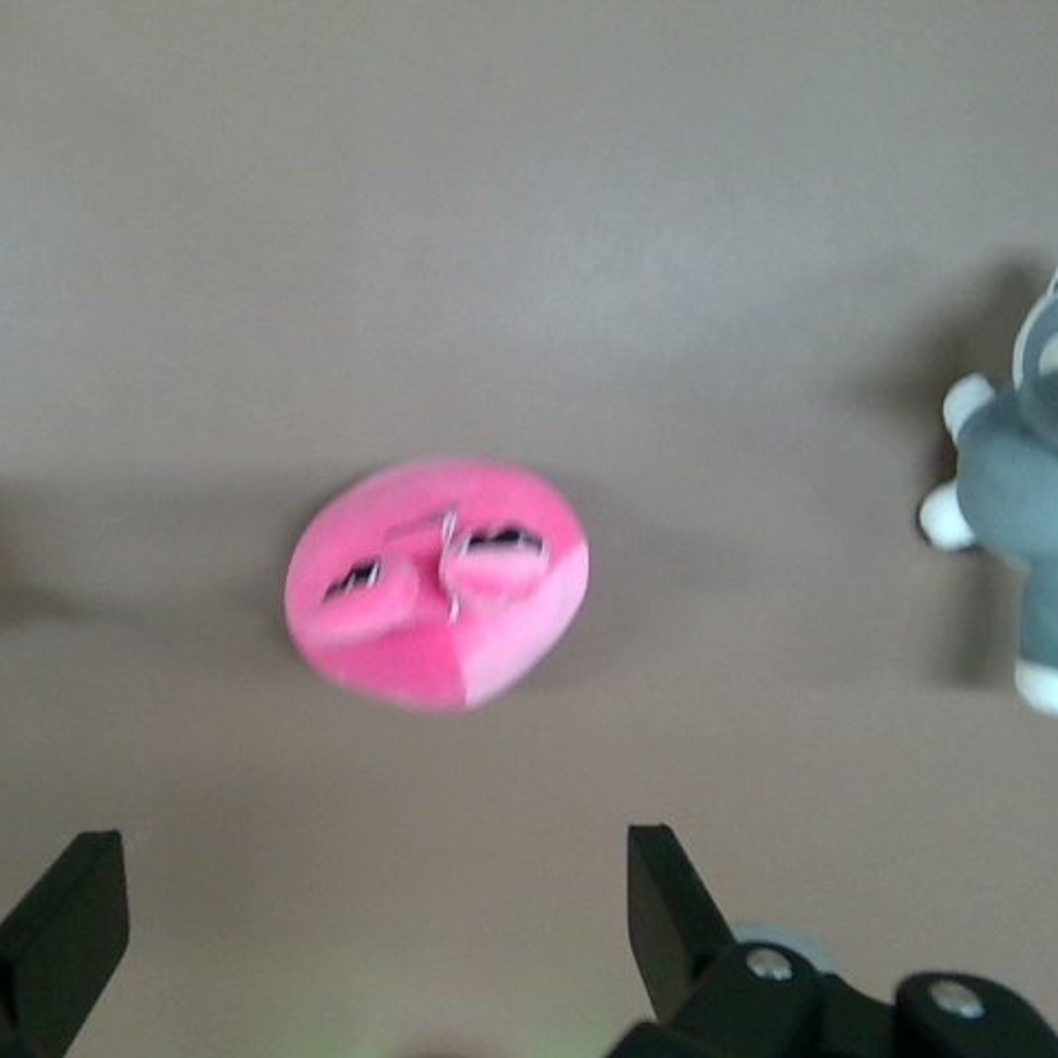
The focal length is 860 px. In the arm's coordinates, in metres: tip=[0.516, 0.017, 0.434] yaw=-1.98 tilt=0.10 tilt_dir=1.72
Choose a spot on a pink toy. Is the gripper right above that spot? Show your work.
Pink toy: at (437, 578)
Spot straight below the gripper: (450, 566)
Offset right in the image ≈ -0.007 m
Offset up in the image ≈ -0.011 m
Image right, in the arm's axes = (cos(yaw), sin(yaw)) = (cos(-1.98), sin(-1.98)) = (-0.398, -0.917)
Image up, in the arm's axes = (-sin(yaw), cos(yaw)) = (0.917, -0.398)
Move = offset right × image right + offset up × image up = -0.007 × (-0.398, -0.917) + (-0.011) × (0.917, -0.398) = (-0.007, 0.011) m
New position = tip + move = (0.516, 0.017) + (-0.007, 0.011) = (0.509, 0.028) m
Length of the move = √((-0.007)² + 0.011²) = 0.013 m
Lined up (within 0.02 m)? 0.013 < 0.02, so yes
